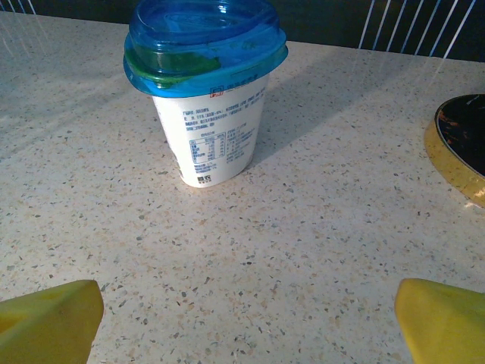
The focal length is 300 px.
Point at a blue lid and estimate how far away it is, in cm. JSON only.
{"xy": [189, 47], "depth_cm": 14.7}
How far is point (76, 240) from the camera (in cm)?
19.5
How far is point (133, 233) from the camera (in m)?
0.199
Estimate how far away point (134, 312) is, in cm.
16.5
